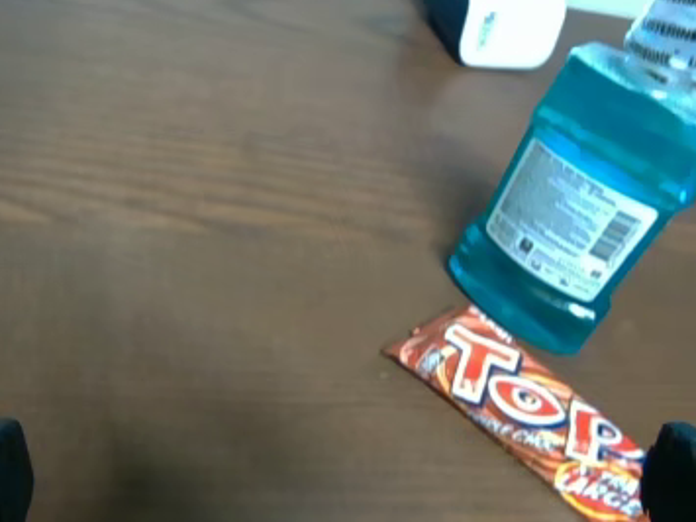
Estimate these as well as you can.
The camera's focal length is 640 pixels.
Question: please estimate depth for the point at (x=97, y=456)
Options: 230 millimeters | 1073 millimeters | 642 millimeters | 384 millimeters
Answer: 230 millimeters

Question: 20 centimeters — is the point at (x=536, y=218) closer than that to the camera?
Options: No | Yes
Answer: No

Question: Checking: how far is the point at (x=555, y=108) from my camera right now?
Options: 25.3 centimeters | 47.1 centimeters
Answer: 25.3 centimeters

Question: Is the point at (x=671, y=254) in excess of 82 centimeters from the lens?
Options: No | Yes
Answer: No

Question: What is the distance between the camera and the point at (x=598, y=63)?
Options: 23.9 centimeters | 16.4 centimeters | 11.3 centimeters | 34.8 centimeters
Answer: 23.9 centimeters

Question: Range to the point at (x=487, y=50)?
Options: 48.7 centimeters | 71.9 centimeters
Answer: 48.7 centimeters

